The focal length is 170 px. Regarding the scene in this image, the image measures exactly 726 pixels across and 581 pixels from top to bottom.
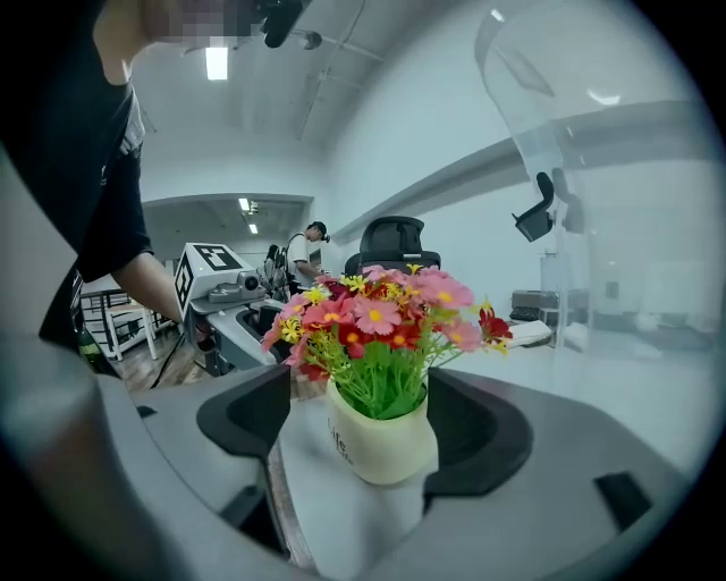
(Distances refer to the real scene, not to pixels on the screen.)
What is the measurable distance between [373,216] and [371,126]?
2.845 ft

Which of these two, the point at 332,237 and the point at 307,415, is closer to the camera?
the point at 307,415

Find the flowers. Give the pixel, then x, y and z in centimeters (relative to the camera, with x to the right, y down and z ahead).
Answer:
(380, 319), at (1.3, 2.0, 10.1)

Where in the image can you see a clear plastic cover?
[591,125]

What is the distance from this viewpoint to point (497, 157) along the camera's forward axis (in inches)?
23.28

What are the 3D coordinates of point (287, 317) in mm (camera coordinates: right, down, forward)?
(-52, 22, 118)

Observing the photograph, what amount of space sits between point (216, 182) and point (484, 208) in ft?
9.775

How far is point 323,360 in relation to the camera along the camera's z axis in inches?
4.53

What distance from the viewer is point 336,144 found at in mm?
1905

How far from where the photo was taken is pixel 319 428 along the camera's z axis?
17.9cm

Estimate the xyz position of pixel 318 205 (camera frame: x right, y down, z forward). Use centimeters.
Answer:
(-61.5, -120.6, 240.6)

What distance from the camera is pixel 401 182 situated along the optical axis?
1075 millimetres

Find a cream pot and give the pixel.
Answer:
[380,448]

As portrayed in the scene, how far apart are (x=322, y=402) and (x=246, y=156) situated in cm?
302.3

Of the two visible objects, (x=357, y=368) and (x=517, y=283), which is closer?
(x=357, y=368)

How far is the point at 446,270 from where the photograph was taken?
1017mm

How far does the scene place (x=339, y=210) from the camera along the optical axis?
2.010 meters

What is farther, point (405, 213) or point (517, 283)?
point (405, 213)

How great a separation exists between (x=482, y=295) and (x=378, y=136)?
1.472 meters

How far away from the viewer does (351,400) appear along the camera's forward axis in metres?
0.131
